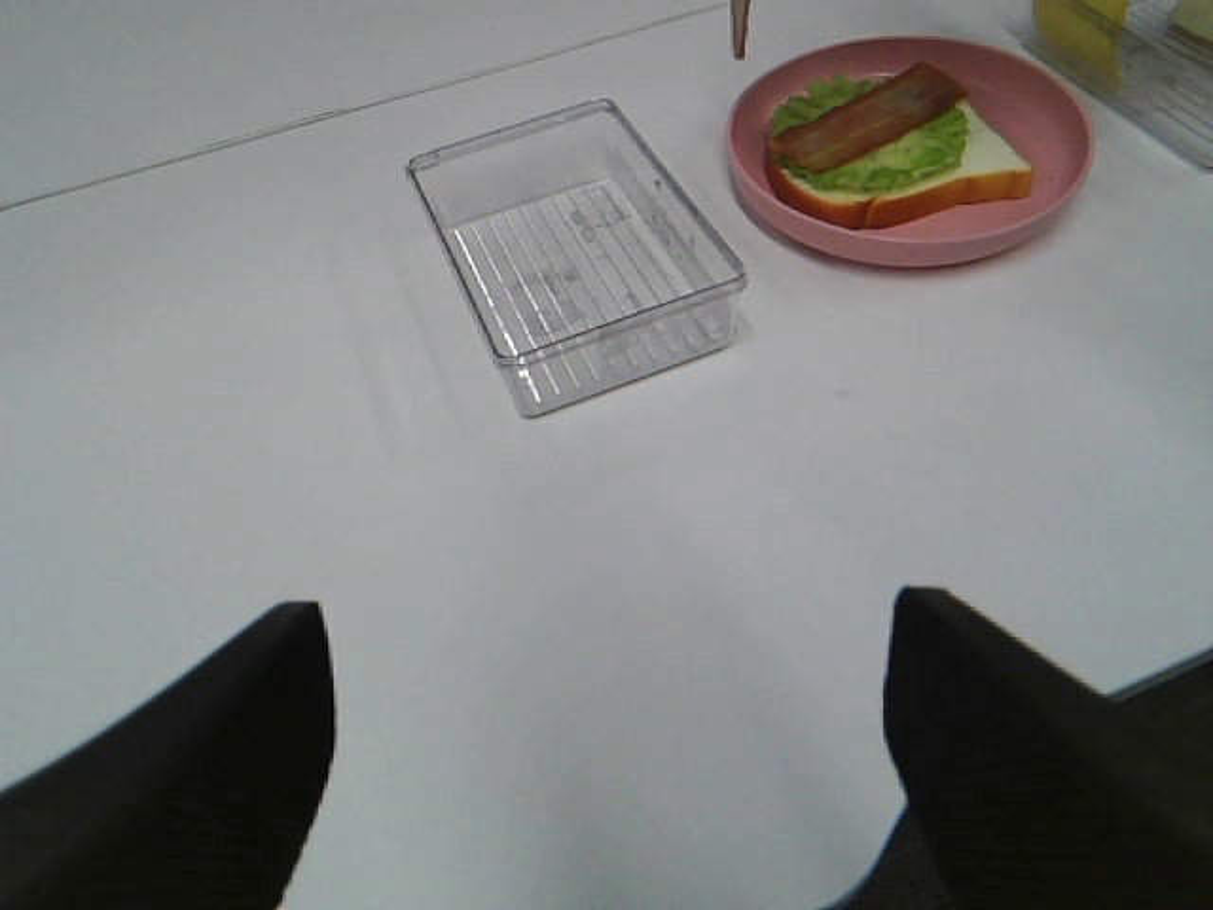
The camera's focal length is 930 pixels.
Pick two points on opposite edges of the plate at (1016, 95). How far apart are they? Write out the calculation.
Physical size ≈ 20.3 cm
Edges: (730, 151), (1092, 151)
Apparent size = 1092 − 730 = 362 px
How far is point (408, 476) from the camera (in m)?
0.459
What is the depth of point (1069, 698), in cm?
8.9
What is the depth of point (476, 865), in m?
0.339
